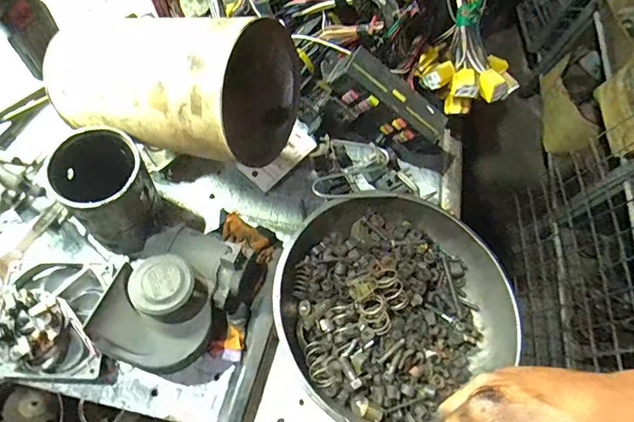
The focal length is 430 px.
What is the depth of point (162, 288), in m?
0.40
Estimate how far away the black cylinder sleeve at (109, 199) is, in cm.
45.6
